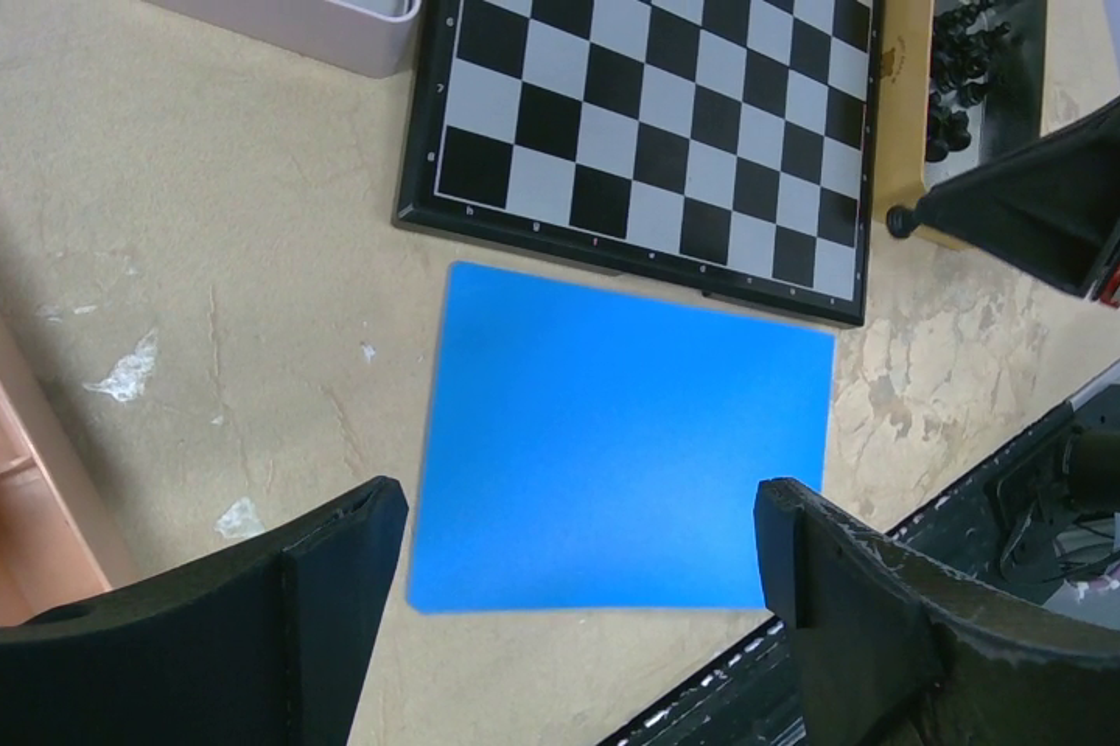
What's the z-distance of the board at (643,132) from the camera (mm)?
The board at (643,132) sits about 342 millimeters away.
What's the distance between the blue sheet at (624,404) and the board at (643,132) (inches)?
5.5 inches
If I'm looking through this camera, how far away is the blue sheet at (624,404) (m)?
Roughly 0.344 meters.
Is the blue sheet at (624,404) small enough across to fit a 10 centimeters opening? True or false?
false
